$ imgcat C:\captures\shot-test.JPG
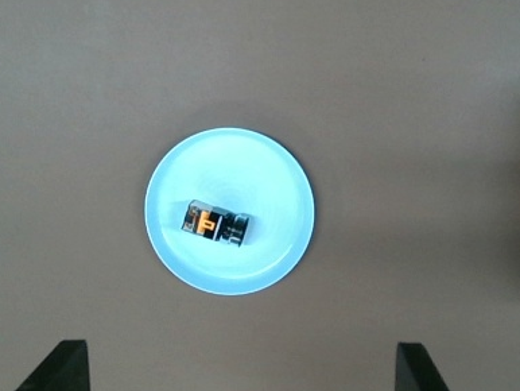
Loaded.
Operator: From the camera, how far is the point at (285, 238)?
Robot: 59 cm.
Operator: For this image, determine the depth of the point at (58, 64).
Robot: Roughly 57 cm from the viewpoint.
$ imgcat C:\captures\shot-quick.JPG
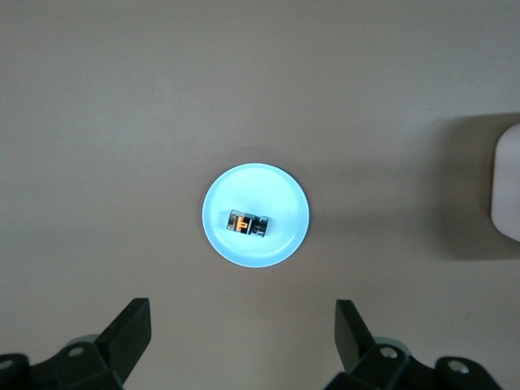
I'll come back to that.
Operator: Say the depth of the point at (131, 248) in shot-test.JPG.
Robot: The depth is 60 cm.
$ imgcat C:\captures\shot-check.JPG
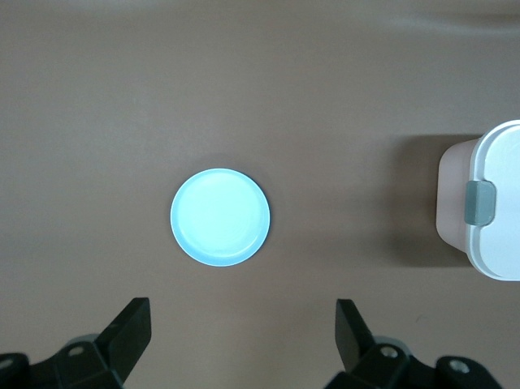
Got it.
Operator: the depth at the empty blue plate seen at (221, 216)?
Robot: 60 cm or so.
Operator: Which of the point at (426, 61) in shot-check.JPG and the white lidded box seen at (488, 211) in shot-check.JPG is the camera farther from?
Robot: The point at (426, 61) in shot-check.JPG is farther.
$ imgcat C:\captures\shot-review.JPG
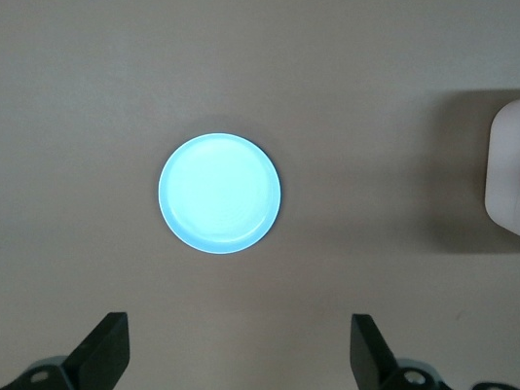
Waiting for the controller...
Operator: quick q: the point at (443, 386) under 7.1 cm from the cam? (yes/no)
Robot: no
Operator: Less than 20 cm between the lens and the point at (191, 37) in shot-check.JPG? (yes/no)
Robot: no
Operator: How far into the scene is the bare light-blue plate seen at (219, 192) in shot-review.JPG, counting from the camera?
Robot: I'd say 59 cm.
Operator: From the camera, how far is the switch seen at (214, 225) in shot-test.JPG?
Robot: 55 cm.
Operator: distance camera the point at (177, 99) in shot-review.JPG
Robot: Looks like 57 cm.
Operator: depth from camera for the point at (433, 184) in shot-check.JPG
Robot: I'd estimate 60 cm.
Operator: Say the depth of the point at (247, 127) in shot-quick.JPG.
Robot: Depth: 54 cm.
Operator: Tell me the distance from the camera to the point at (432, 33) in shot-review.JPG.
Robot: It's roughly 55 cm from the lens.
